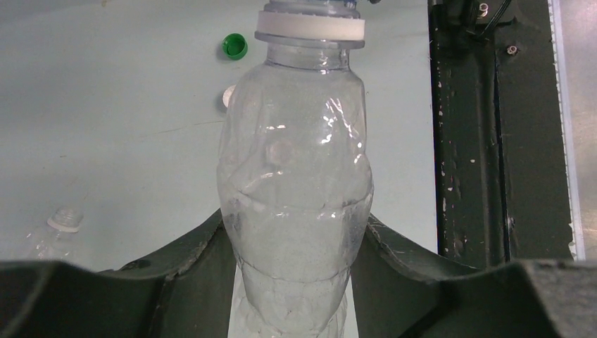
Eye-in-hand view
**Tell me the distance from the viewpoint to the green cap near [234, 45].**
Roughly 37.7 cm.

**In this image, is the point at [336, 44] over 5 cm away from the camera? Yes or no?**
Yes.

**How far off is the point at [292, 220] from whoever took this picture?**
Roughly 8.4 cm.

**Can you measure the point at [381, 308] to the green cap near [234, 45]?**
Roughly 37.1 cm.

